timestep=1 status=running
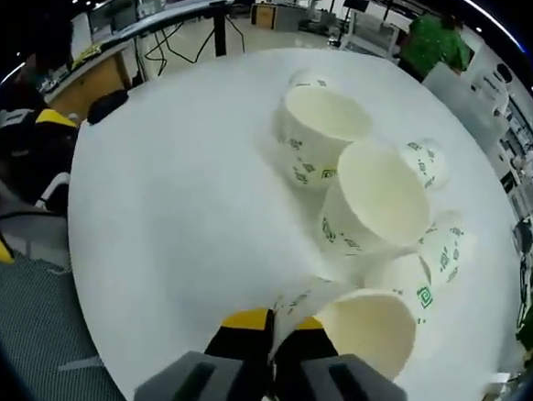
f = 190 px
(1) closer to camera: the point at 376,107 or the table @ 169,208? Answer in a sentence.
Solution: The table @ 169,208 is nearer the lens.
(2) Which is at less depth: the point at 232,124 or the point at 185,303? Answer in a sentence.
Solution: The point at 185,303 is nearer.
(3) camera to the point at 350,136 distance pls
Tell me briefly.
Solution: Somewhere near 0.118m.
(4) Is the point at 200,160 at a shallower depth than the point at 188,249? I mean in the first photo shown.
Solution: no
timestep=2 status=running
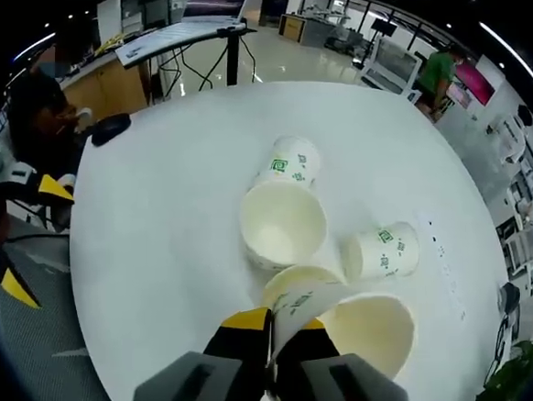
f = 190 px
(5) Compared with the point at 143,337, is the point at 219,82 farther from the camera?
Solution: yes
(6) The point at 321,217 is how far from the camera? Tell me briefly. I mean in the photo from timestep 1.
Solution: Maybe 0.154m.
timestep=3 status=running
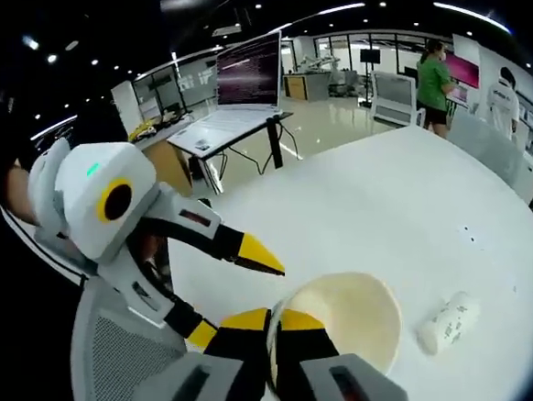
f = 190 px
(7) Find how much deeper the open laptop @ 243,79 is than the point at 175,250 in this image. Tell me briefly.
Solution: 0.134m farther.
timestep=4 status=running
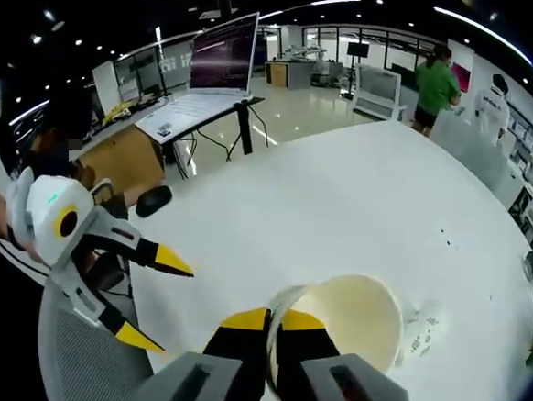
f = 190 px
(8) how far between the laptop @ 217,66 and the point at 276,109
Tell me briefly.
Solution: Approximately 2.852m.
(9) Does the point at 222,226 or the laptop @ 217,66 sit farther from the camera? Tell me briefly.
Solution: Probably the laptop @ 217,66.
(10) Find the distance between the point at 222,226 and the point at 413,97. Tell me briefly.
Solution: Approximately 4.071m.
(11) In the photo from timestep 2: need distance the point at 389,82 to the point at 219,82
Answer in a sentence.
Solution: They're about 1.726m apart.
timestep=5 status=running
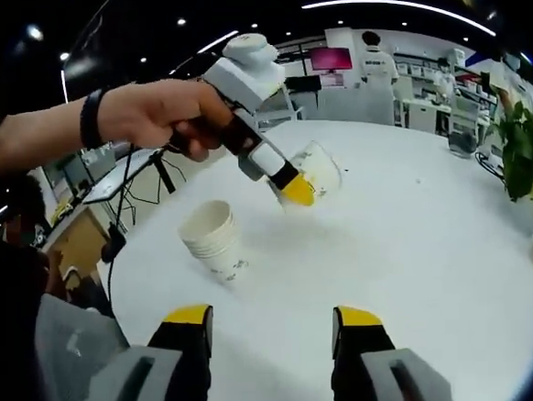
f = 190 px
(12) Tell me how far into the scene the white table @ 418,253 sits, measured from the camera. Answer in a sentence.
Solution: It's 0.228m away.
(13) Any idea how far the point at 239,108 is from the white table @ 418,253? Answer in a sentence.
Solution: It's about 0.319m.
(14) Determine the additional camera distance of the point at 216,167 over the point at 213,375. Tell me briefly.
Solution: Just about 0.557m.
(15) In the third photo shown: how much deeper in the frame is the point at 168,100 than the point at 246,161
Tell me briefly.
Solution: Roughly 2.544m.
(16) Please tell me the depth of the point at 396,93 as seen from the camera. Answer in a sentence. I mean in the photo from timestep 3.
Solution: That's 1.251m.
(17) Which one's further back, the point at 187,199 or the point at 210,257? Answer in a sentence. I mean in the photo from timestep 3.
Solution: The point at 210,257 is more distant.
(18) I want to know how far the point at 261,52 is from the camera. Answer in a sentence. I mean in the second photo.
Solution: The depth is 2.613m.
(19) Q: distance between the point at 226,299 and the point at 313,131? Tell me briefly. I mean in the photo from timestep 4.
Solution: Straight line: 2.412m.
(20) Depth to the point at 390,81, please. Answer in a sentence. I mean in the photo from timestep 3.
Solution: It's roughly 1.205m from the lens.
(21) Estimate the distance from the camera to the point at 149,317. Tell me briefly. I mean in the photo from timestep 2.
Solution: About 0.158m.
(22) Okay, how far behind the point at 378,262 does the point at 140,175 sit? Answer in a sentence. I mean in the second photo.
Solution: The gap is 0.081m.
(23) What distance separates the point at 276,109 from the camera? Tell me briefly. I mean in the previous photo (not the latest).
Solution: Depth: 3.043m.
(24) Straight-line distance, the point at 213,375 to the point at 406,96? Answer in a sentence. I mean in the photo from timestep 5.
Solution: That's roughly 3.101m.
